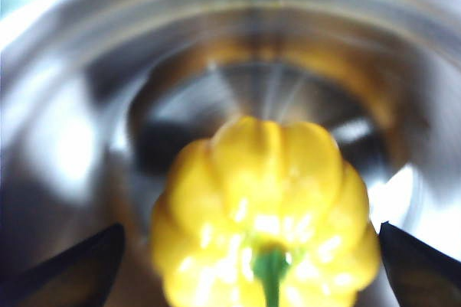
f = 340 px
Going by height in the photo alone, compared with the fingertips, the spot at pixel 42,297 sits lower.
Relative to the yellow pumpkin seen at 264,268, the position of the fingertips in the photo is higher.
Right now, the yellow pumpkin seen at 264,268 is 3 cm from the gripper tips.
